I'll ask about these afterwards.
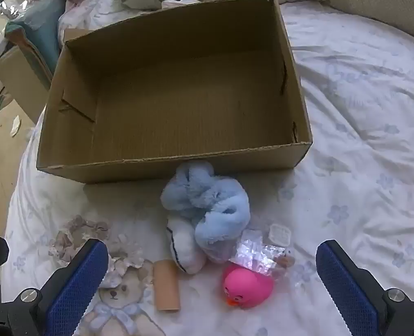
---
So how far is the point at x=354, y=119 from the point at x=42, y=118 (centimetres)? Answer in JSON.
{"result_cm": 59}
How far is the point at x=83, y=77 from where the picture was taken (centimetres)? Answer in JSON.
{"result_cm": 33}
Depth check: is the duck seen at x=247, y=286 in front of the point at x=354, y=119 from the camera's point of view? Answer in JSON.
{"result": true}
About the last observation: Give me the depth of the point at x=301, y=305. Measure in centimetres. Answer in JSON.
{"result_cm": 19}
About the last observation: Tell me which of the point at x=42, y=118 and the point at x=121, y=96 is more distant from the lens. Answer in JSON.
{"result": "point at x=42, y=118"}
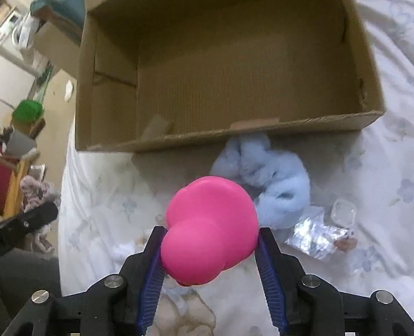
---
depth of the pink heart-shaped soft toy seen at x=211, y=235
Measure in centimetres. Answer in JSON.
{"result_cm": 9}
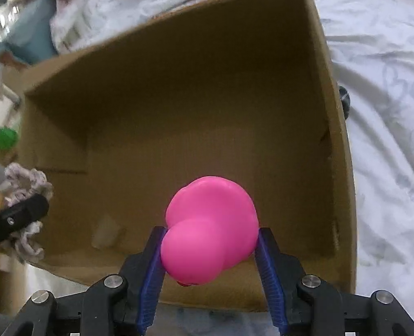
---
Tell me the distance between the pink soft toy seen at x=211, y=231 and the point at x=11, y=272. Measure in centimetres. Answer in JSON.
{"result_cm": 160}
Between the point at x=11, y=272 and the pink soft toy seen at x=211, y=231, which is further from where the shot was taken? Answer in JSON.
{"result": "point at x=11, y=272"}
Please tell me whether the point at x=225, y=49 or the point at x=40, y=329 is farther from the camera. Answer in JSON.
{"result": "point at x=225, y=49"}
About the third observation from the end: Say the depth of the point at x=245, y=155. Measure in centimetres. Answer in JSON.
{"result_cm": 21}
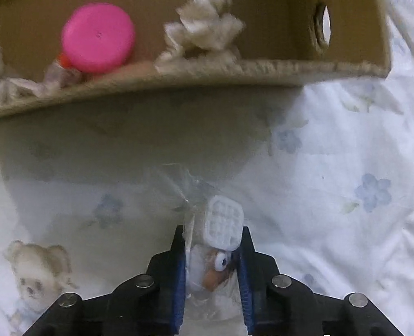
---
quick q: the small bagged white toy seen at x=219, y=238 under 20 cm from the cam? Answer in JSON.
{"result": true}
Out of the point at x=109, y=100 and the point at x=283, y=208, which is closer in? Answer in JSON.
{"result": "point at x=283, y=208"}
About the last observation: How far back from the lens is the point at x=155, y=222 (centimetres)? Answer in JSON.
{"result_cm": 14}
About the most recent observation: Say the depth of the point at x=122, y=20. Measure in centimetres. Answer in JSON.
{"result_cm": 13}
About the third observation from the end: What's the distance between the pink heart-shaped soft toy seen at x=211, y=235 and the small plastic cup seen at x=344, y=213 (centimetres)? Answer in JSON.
{"result_cm": 13}
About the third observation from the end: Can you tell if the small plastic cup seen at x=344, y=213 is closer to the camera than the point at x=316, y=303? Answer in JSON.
{"result": false}
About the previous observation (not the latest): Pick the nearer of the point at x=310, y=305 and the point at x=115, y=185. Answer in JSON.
{"result": "point at x=310, y=305"}
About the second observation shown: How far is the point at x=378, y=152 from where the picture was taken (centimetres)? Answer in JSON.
{"result_cm": 19}
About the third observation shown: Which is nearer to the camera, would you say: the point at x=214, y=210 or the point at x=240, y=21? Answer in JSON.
{"result": "point at x=214, y=210"}
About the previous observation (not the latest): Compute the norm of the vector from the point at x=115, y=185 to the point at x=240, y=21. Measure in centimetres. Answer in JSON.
{"result_cm": 22}
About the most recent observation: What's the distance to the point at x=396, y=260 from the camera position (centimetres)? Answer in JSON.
{"result_cm": 11}
